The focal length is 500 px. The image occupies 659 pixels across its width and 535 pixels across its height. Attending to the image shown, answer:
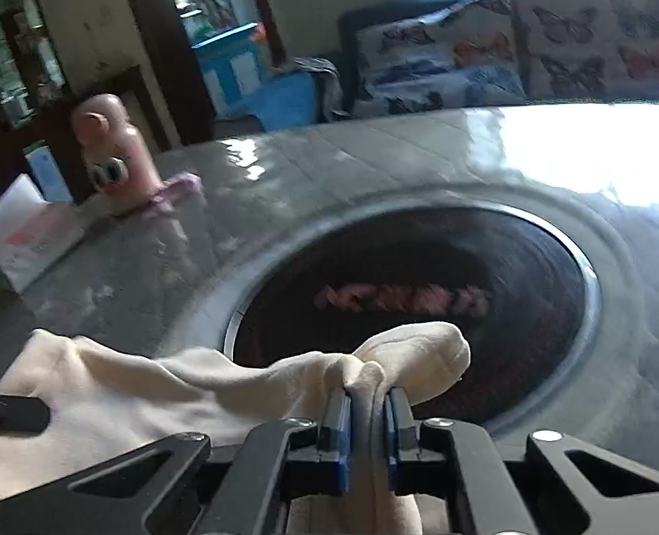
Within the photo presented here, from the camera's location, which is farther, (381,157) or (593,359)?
(381,157)

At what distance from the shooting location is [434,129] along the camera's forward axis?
0.541 meters

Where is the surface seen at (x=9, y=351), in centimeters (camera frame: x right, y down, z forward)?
(-32.2, 8.1, 41.5)

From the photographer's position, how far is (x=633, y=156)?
37.2 centimetres

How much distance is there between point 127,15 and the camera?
2.419 metres

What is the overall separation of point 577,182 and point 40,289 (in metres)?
0.569

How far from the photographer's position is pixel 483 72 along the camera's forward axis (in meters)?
1.567

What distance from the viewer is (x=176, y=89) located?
8.845ft

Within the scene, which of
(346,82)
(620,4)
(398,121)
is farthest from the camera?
(346,82)

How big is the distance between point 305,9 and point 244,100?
0.723 m

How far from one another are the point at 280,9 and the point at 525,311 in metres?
2.233

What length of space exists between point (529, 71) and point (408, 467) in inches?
69.66

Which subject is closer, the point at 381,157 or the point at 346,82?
the point at 381,157

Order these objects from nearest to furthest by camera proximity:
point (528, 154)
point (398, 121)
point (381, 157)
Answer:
point (528, 154) → point (381, 157) → point (398, 121)

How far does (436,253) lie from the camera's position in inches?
13.54

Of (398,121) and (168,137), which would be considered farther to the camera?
(168,137)

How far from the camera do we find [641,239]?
0.281m

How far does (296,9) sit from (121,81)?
1255 millimetres

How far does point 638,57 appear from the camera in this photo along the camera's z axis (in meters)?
1.308

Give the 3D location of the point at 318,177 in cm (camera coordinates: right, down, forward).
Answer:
(-1.2, -9.5, 51.8)

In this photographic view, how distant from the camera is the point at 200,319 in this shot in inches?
14.22

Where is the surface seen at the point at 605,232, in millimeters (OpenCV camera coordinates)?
(189, -25, 302)

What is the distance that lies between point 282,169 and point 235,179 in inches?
2.45
